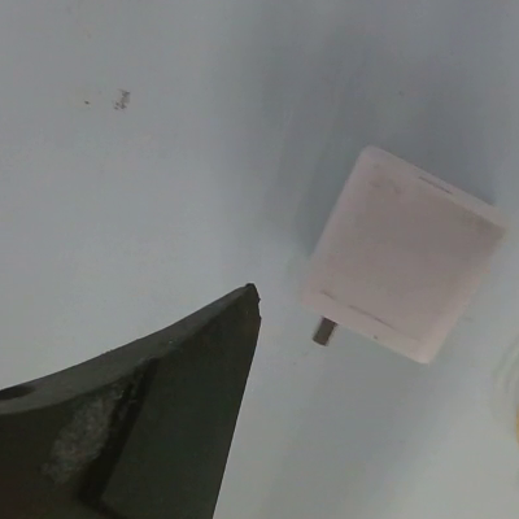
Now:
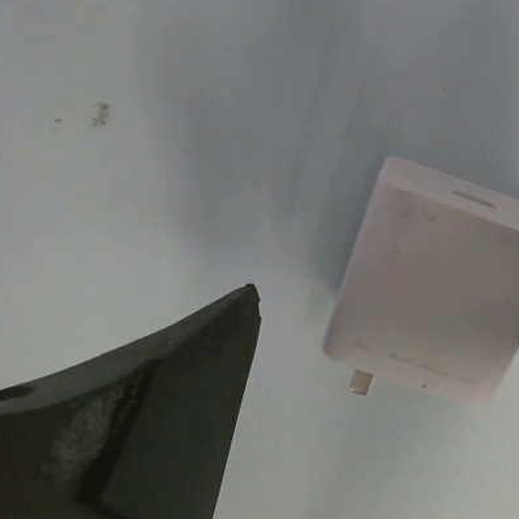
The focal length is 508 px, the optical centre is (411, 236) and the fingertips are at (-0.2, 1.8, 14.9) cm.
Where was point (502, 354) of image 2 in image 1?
[446, 317]
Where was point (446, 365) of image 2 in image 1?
[397, 320]
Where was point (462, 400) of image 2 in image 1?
[407, 353]
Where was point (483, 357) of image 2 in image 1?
[430, 317]
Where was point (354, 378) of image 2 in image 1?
[320, 327]
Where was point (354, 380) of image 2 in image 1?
[320, 330]
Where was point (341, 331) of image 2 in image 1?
[311, 279]
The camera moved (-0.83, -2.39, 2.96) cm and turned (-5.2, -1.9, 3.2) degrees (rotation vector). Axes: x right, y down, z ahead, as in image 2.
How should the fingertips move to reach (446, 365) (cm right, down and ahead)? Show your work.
In image 1: (397, 320)
Lens distortion: small
Without the rotation = (397, 320) rotated by (5.2, 1.9, -3.2) degrees = (417, 273)
Disparity in y = 273 - 365 = -92 px
Pixels from centre = 273 - 236 = 37 px
Depth = (focal length × move down - pixels from centre × move ahead) / disparity = (508 × (-2.39) - 37 × 2.96) / (-92) = (-1214.12 - 109.52) / (-92) = -1323.64 / (-92) = 14.4 cm
Right of the camera = (x - centre x) × depth / focal length = (446 - 411) × 14.4 / 508 = 1.0 cm
Down from the camera = (y - centre y) × depth / focal length = (365 - 236) × 14.4 / 508 = 3.7 cm
From the fingertips = (right, down, depth) - fingertips = (1.0, 3.7, 14.4) - (-0.2, 1.8, 14.9) = (1.2, 1.9, -0.5) cm
Between the fingers? yes
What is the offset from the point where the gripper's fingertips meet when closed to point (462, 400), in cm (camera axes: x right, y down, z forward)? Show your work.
In image 1: (407, 353)
Lens distortion: small
Without the rotation = (407, 353) rotated by (5.2, 1.9, -3.2) degrees = (429, 305)
Disparity in y = 305 - 400 = -95 px
Pixels from centre = 305 - 236 = 69 px
Depth = (focal length × move down - pixels from centre × move ahead) / disparity = (508 × (-2.39) - 69 × 2.96) / (-95) = (-1214.12 - 204.24) / (-95) = -1418.36 / (-95) = 14.9 cm
Right of the camera = (x - centre x) × depth / focal length = (462 - 411) × 14.9 / 508 = 1.5 cm
Down from the camera = (y - centre y) × depth / focal length = (400 - 236) × 14.9 / 508 = 4.8 cm
From the fingertips = (right, down, depth) - fingertips = (1.5, 4.8, 14.9) - (-0.2, 1.8, 14.9) = (1.7, 3.0, 0.0) cm
Between the fingers? no
